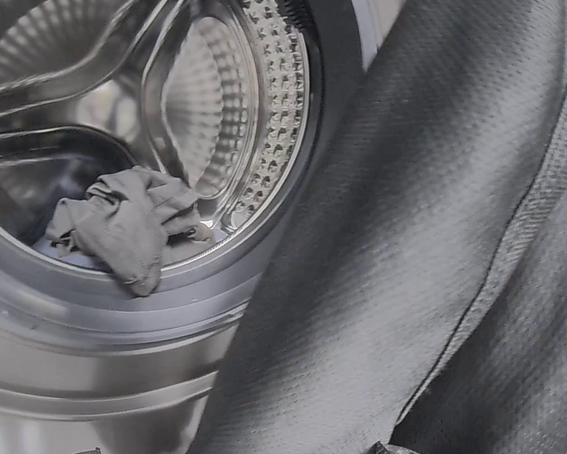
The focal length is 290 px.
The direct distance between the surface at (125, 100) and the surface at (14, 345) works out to 35.6 cm.
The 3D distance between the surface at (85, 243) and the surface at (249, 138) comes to 37.4 cm.
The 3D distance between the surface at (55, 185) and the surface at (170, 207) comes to 22.0 cm.
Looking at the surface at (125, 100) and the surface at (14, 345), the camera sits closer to the surface at (14, 345).
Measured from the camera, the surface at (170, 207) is 28.6 cm away.
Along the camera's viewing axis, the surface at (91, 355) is 15.1 cm out.
